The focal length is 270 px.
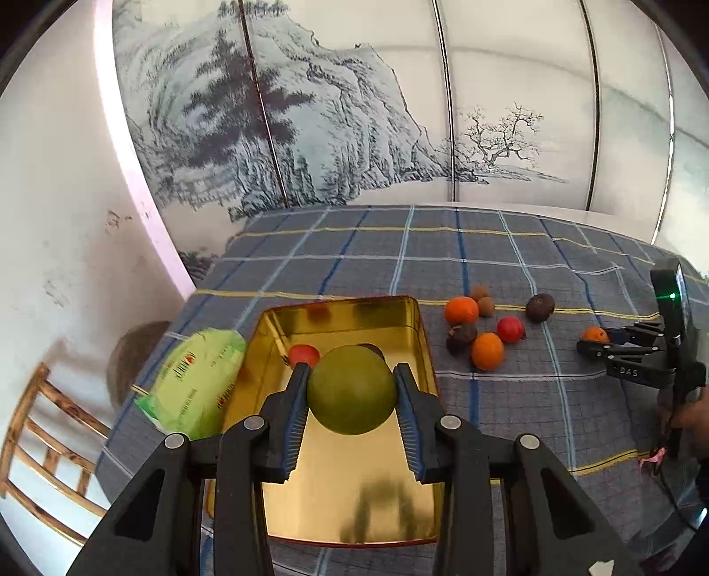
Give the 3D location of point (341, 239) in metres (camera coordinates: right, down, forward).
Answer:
(-0.022, -0.120, 0.521)

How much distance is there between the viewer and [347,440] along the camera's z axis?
0.225 m

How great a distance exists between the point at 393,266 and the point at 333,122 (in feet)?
1.525

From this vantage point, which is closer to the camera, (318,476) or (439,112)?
(318,476)

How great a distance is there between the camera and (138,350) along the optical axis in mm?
672

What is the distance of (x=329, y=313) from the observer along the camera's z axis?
30.9 centimetres

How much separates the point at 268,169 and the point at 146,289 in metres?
0.634

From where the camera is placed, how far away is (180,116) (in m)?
0.547

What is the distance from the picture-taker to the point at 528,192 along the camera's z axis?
65.2 cm

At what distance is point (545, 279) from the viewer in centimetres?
34.5

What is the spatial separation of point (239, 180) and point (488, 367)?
31.01 inches

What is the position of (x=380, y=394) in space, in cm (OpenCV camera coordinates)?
(1.0, 3.4, 9.6)

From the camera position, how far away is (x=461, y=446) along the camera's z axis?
0.061 meters

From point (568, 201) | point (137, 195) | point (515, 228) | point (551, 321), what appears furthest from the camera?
point (137, 195)

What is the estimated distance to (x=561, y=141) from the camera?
20.42 inches

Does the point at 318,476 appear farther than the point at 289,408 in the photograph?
Yes

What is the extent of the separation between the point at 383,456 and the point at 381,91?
0.751m

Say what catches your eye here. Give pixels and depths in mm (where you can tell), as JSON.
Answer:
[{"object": "gold tin", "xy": [412, 337]}, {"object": "wooden chair", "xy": [40, 443]}, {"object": "red fruit", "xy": [304, 355], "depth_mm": 274}, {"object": "green packet", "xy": [195, 381], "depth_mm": 225}, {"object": "round green fruit", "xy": [351, 390], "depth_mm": 94}, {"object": "painted screen", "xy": [355, 111], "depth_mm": 583}]
